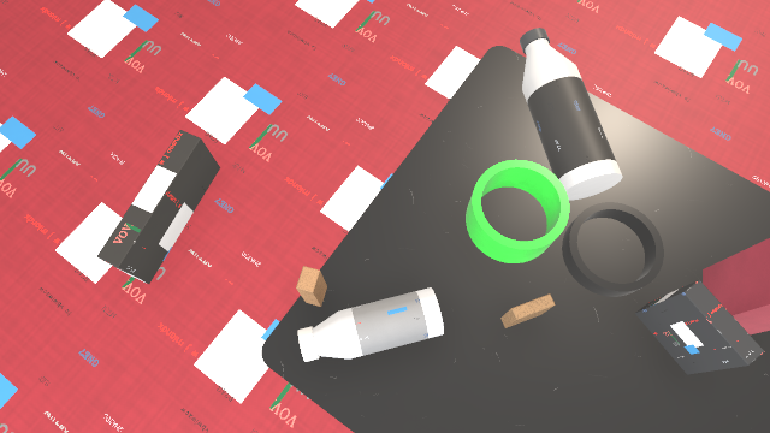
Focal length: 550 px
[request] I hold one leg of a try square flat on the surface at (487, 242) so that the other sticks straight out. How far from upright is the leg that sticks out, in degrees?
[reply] 89
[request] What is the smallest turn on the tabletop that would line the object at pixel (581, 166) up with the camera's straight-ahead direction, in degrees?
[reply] 12
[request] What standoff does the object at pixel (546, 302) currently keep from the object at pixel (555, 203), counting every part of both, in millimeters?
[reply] 44
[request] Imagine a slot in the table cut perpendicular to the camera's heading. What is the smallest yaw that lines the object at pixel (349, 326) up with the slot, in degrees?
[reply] 14
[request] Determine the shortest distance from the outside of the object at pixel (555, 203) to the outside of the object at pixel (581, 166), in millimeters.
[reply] 5
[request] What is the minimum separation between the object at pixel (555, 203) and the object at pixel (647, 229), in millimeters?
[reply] 10
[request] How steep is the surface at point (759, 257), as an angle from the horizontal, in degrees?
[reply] 90
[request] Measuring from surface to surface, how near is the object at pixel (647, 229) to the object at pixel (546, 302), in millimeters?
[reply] 48
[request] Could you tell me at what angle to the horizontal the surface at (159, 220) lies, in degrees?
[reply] 90
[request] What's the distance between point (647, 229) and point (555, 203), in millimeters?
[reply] 95
